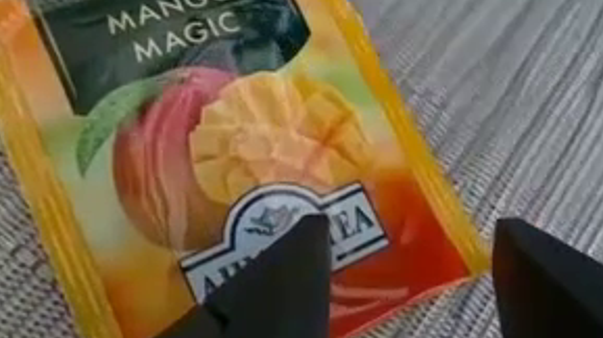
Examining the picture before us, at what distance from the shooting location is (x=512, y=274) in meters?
0.093

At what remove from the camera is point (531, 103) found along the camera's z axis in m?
0.156

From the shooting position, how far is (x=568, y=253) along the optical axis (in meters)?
0.088

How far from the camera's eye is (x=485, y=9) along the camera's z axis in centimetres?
16.3

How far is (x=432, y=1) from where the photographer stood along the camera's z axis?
162mm

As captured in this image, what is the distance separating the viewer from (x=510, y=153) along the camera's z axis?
0.152 meters
